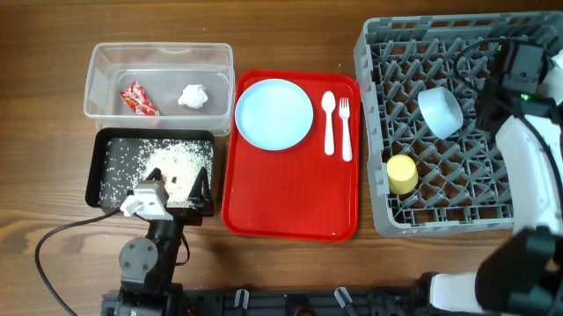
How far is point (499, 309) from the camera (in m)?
0.442
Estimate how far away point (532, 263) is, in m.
0.410
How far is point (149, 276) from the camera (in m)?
0.585
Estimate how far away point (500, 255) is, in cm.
44.9
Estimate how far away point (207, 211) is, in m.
0.707
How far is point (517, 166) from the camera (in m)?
0.498
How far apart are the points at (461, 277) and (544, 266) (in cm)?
19.1
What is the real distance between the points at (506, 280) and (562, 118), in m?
0.339
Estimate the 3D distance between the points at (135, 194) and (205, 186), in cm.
12.3
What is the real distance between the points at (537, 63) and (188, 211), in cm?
57.8
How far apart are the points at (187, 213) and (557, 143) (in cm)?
54.1
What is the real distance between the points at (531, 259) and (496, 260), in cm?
5.1
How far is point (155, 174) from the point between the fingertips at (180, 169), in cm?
5.0
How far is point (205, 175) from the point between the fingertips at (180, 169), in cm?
5.4
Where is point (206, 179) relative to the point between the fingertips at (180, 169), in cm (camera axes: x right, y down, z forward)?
5.1, 1.7, -1.8
